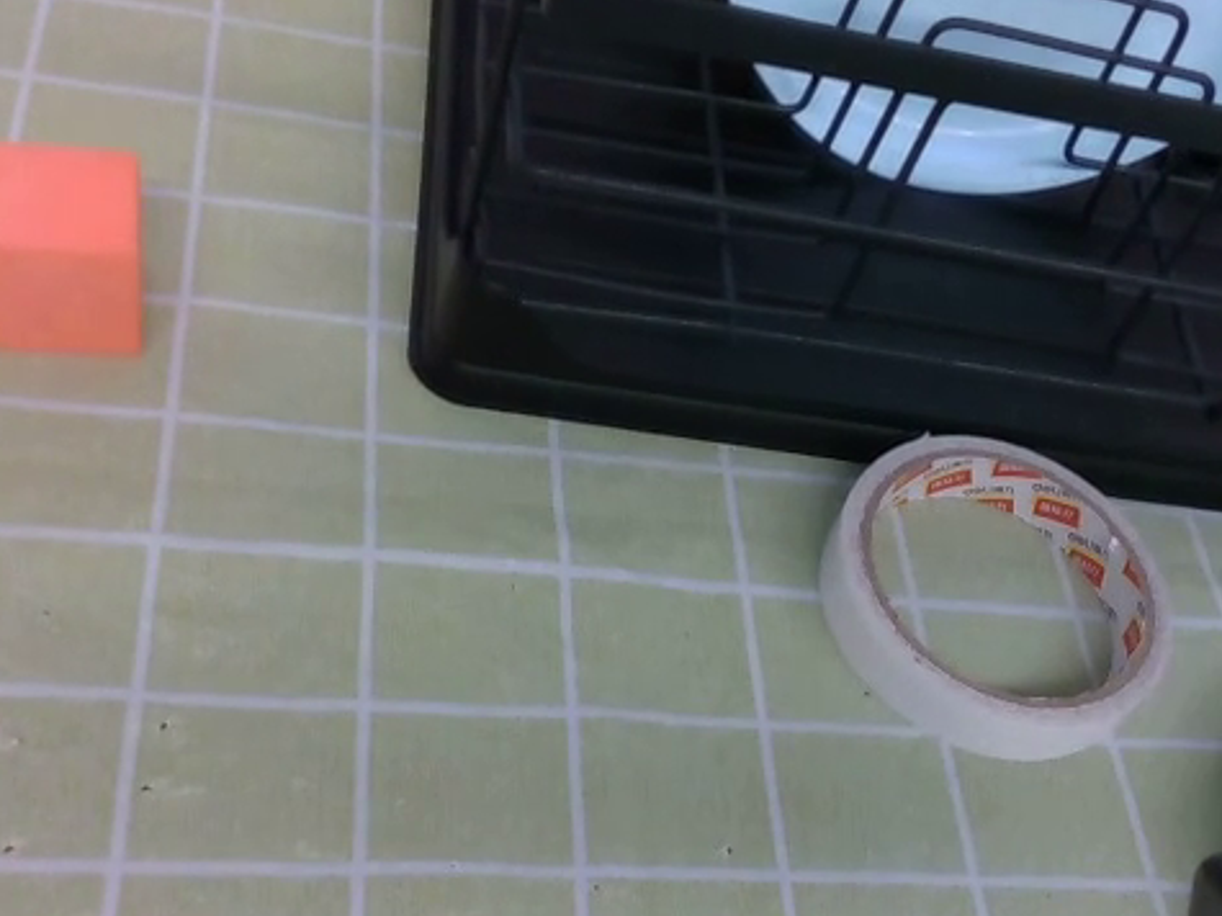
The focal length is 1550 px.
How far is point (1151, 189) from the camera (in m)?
0.542
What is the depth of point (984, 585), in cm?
44.5
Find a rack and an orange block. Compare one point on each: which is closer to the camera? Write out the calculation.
Rack: at (1202, 307), depth: about 50.8 cm
Orange block: at (57, 245), depth: about 38.2 cm
Depths: 38.2 < 50.8
Closer: orange block
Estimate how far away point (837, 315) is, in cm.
45.1
